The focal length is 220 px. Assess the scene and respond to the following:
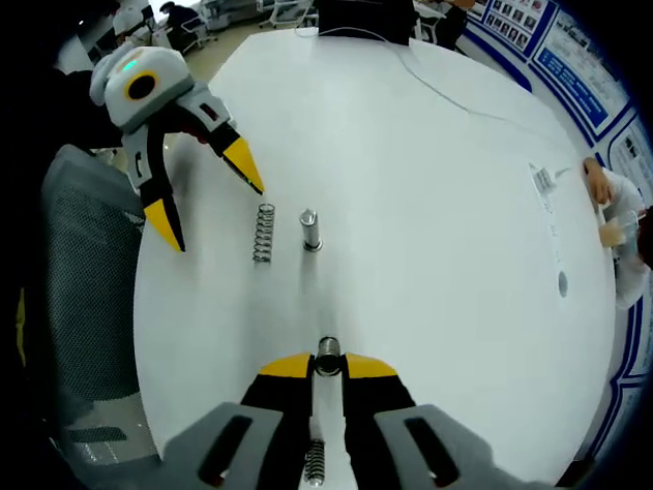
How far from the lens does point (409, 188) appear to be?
21.3cm

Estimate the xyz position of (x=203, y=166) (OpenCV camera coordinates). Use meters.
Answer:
(-0.148, -0.095, 0.221)

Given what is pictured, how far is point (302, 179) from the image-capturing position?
0.700 ft

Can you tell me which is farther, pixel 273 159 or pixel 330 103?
pixel 330 103

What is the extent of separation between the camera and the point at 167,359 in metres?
0.157

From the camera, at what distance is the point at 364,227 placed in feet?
0.652

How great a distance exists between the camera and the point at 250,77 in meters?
0.282

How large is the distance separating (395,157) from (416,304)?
159 millimetres

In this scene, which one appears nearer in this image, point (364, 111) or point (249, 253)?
point (249, 253)

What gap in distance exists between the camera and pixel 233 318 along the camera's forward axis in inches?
6.81

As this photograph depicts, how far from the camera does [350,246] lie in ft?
0.635

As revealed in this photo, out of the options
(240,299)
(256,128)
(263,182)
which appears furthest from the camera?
(256,128)

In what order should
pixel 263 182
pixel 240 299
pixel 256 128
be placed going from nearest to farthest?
1. pixel 240 299
2. pixel 263 182
3. pixel 256 128

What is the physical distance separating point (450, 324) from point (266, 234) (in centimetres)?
19.3

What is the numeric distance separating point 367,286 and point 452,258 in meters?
0.093

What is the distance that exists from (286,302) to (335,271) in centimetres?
5.0

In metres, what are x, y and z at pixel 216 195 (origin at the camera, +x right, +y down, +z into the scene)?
(-0.117, -0.053, 0.208)

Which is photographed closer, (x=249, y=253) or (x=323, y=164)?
(x=249, y=253)

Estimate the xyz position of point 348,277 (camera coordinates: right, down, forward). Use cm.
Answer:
(1.9, 2.8, 18.6)

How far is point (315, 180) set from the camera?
213 millimetres

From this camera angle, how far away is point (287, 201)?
0.206m

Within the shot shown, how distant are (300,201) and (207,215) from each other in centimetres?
9.9

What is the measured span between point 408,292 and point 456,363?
0.092 metres
